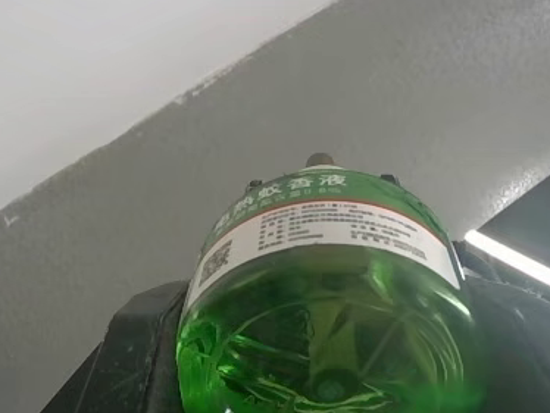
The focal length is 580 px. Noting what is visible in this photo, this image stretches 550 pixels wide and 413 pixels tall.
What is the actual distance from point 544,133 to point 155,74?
0.562 meters

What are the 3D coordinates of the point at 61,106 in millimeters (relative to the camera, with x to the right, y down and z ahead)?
(-184, -85, 502)

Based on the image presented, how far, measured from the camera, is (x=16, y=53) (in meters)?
0.366

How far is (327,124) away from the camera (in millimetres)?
727

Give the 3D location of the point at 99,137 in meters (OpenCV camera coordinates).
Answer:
(-0.194, -0.076, 0.643)

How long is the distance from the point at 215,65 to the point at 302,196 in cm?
60.2

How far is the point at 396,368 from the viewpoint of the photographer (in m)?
0.074

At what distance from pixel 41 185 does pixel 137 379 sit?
0.643 metres

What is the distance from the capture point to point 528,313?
0.073 meters

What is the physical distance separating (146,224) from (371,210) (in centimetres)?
64.1

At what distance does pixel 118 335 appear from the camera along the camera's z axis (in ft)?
0.243

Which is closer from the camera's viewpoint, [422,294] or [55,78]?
[422,294]

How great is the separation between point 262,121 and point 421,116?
8.42 inches

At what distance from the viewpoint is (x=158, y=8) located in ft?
1.473

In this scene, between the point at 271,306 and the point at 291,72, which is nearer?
the point at 271,306

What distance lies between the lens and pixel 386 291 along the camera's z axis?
0.070 metres

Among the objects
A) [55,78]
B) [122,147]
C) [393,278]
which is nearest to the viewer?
[393,278]

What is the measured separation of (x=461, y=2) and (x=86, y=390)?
75.7 cm

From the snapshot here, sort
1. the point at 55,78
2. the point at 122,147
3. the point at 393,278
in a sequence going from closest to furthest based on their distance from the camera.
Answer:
the point at 393,278, the point at 55,78, the point at 122,147

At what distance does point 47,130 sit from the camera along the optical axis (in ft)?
1.757

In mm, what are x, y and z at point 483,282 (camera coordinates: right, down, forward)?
(29, 11, 80)

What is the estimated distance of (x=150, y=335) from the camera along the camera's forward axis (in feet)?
0.242

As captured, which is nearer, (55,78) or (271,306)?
(271,306)
